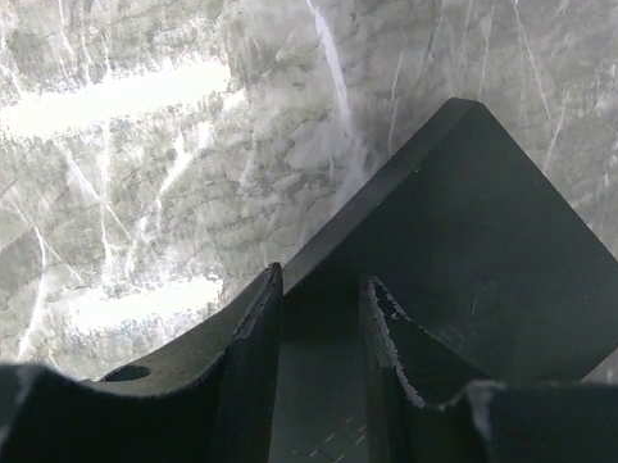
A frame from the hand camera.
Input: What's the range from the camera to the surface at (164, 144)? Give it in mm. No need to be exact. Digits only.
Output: 161
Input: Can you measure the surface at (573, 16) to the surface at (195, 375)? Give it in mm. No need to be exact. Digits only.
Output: 161
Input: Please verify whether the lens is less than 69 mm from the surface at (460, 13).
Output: No.
